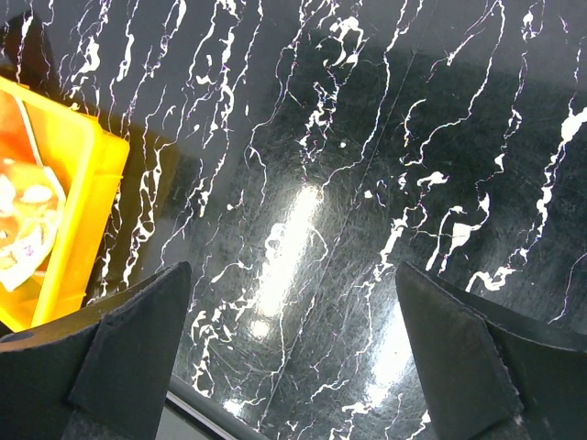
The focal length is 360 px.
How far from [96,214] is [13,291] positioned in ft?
0.496

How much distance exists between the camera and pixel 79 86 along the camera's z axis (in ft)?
1.391

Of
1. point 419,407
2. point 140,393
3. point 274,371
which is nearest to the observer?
point 140,393

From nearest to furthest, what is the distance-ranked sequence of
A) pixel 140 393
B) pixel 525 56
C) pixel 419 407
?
pixel 140 393 < pixel 525 56 < pixel 419 407

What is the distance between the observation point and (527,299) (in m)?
0.268

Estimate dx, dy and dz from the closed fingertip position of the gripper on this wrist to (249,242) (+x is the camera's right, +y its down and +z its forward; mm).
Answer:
(-44, -1, 200)

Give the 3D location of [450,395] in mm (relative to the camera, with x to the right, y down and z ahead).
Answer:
(43, 48, 98)

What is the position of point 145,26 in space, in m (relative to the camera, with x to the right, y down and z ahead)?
(-0.165, -0.215, 0.386)

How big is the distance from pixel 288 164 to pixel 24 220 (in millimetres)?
310

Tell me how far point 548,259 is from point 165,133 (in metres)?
0.368

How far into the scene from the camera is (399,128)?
29.7 cm

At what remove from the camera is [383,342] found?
30.7 centimetres

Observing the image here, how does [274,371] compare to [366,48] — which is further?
[274,371]

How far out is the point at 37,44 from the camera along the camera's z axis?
44.7cm

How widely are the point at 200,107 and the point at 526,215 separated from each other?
30.8 cm

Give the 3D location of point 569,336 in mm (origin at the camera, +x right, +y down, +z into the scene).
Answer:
(56, 23, 73)

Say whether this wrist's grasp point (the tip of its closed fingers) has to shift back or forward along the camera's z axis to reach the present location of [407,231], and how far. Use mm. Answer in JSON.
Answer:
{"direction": "forward", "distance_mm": 148}

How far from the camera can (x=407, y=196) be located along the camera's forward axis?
0.296m

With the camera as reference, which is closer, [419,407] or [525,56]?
[525,56]

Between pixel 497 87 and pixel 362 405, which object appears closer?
pixel 497 87

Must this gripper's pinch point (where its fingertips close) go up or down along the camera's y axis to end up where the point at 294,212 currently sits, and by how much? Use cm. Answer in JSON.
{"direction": "up", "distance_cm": 3.0}

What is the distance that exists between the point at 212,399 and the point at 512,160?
35.6 cm

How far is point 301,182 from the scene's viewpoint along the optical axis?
32.9 cm

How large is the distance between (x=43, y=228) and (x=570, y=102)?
50.0 cm

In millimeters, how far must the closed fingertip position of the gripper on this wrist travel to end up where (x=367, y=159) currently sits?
185

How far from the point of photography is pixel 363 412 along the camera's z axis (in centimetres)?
31.6

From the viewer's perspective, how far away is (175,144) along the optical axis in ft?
1.237
